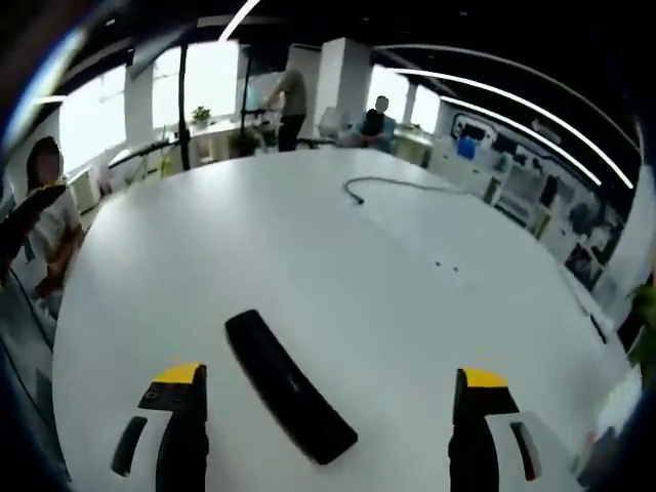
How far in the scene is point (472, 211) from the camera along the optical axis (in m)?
0.526

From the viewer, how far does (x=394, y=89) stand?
10.846ft

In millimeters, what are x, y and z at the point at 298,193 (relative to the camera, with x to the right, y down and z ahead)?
(-63, -149, 439)

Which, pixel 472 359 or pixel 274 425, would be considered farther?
pixel 472 359

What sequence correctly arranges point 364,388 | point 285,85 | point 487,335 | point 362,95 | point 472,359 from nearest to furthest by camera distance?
point 364,388 < point 472,359 < point 487,335 < point 285,85 < point 362,95

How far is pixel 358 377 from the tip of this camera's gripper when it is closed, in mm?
62

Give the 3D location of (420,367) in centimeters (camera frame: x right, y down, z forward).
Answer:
(8.9, 10.0, 17.9)

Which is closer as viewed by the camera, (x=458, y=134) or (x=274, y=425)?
(x=274, y=425)

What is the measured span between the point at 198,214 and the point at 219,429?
0.351 m

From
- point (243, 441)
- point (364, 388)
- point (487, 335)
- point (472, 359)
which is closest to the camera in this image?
point (243, 441)

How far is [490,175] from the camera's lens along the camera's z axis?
1.593 meters

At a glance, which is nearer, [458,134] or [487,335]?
[487,335]

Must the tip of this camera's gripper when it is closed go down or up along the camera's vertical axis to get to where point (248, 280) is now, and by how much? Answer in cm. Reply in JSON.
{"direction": "up", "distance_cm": 3.6}

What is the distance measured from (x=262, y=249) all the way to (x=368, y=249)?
0.149m

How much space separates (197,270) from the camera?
0.791 ft

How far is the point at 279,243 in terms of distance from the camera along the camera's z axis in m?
0.299

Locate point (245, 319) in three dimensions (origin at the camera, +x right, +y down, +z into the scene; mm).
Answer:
(-77, 51, 186)

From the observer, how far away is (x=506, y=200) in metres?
1.499

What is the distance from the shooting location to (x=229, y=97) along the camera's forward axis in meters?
2.497

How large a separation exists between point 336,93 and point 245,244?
356.3cm

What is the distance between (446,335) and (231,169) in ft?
2.123

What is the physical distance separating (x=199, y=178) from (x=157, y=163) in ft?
10.639

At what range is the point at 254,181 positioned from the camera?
1.558 feet

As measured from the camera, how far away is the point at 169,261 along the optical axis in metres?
0.244

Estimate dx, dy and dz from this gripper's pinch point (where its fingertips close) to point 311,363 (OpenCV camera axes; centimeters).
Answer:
(-2.7, 3.2, 4.8)

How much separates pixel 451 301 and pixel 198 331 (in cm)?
29.9

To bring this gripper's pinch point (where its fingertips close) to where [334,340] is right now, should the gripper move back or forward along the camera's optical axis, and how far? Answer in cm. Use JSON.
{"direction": "forward", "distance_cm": 6.8}
